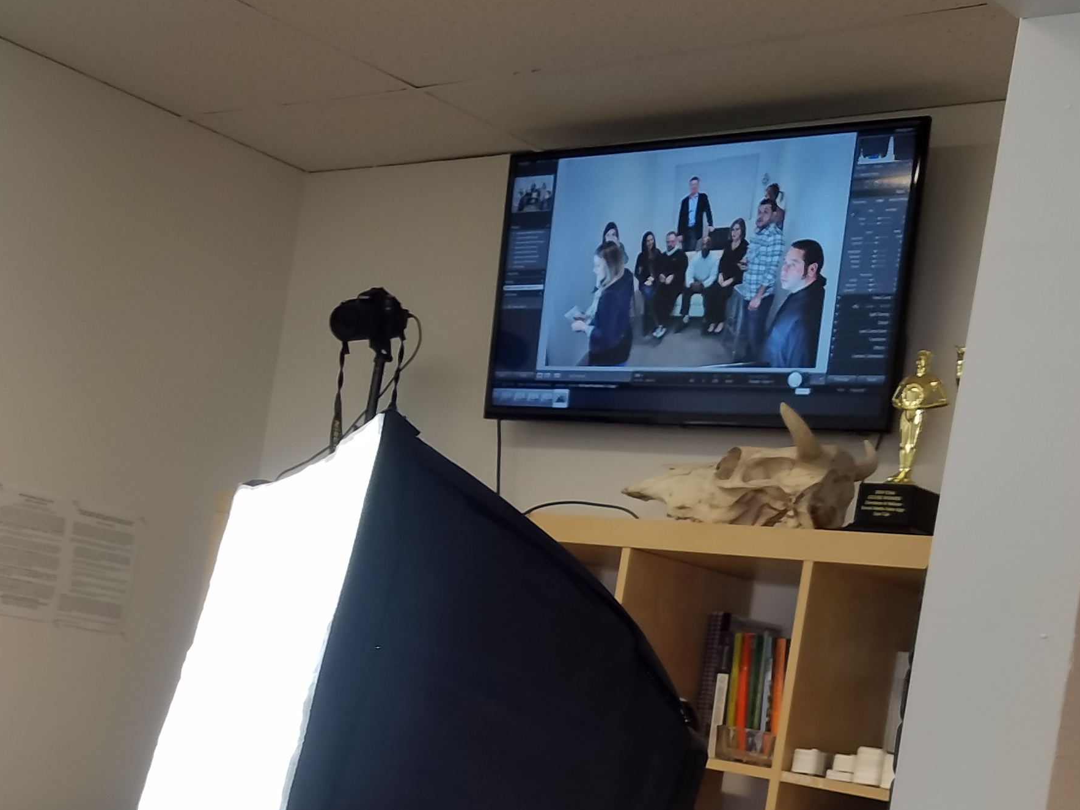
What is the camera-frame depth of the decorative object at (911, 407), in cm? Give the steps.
Edges: (927, 352), (877, 533)
Physical size across the line of sight ≈ 29.9 cm
Size in the image = √((927 − 877)² + (533 − 352)²) = 188 px
Focal length ≈ 1850 px
Depth = focal length × physical size ÷ size in the image = 1850 × 29.9 ÷ 188 = 294.2 cm
